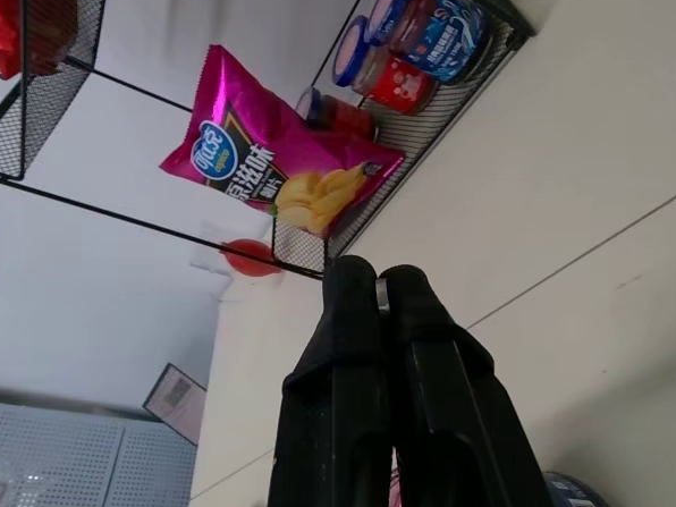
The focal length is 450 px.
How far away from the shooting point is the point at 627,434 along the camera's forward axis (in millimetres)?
171

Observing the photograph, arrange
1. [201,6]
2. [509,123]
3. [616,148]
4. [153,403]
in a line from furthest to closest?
1. [153,403]
2. [201,6]
3. [509,123]
4. [616,148]

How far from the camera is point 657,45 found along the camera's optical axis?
210mm

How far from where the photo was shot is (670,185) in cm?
18.5

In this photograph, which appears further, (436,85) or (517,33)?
(436,85)

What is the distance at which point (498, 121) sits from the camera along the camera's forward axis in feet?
0.980

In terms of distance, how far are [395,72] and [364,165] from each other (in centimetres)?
7.9

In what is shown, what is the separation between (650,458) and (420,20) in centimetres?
27.7

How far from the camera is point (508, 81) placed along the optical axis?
302 mm

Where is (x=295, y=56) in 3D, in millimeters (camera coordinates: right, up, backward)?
(-49, 227, -512)

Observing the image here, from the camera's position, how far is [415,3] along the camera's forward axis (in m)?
0.298

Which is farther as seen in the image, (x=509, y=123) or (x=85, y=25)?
(x=85, y=25)

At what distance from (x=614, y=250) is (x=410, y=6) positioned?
20.5 cm

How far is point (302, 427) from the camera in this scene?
0.062 meters

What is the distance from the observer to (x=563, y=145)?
24.3 centimetres

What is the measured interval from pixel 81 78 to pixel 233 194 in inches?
8.68

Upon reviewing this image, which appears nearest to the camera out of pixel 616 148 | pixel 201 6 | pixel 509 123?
pixel 616 148

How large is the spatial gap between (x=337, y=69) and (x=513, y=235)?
0.218 m

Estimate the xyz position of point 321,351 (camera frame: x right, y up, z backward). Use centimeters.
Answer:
(-0.2, -1.5, -6.6)

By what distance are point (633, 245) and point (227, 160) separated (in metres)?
0.296

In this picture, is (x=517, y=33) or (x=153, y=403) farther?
(x=153, y=403)

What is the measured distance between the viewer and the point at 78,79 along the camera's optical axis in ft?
1.480

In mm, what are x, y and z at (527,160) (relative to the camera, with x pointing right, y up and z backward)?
(112, 55, -264)
